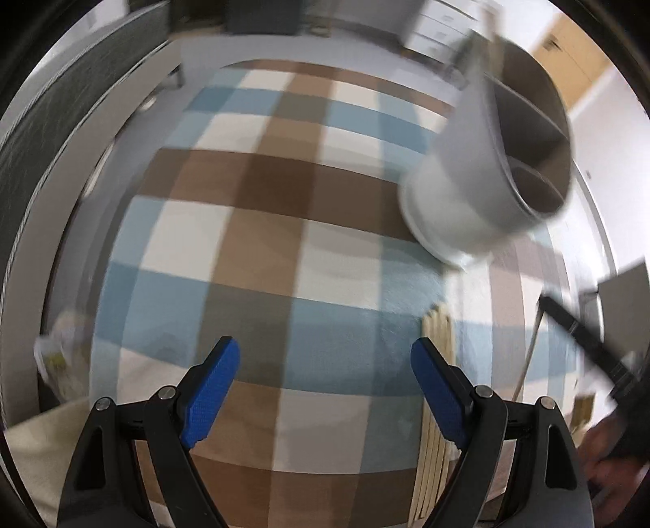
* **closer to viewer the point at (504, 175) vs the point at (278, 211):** point at (504, 175)
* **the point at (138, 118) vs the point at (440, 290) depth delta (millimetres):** 402
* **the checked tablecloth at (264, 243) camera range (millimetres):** 183
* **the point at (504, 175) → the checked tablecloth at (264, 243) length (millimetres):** 167
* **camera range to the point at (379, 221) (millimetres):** 208
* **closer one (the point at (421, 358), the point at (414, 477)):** point at (421, 358)
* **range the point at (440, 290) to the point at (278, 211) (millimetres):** 150
